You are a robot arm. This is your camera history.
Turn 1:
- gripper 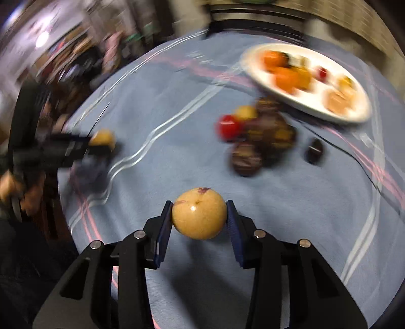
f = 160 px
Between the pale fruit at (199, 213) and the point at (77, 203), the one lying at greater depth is the point at (77, 203).
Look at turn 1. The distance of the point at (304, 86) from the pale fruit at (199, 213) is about 24.3 cm.
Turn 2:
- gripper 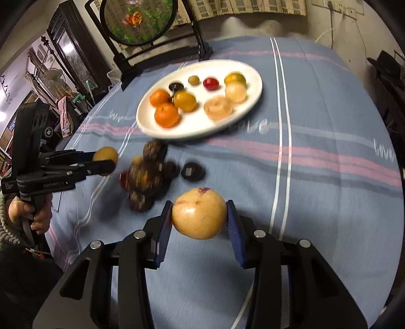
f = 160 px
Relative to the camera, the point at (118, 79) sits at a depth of 100.9 cm.
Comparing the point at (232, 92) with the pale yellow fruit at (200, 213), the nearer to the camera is the pale yellow fruit at (200, 213).
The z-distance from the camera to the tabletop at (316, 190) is 14.0 cm.
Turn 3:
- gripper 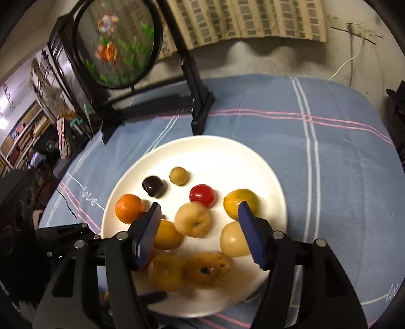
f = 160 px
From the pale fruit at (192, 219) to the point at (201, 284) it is 7.4 cm.
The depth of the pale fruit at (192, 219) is 16.7 cm.
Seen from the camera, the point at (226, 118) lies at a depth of 30.6 cm.
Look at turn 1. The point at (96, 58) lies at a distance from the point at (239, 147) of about 457.0 cm.
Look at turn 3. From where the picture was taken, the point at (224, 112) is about 32.1 cm away.
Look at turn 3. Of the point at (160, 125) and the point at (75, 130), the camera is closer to the point at (160, 125).
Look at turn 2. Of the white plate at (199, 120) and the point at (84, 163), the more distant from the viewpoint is the white plate at (199, 120).
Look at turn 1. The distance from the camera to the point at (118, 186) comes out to 18.9 cm.
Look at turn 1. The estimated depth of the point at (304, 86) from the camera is 18.3 cm.
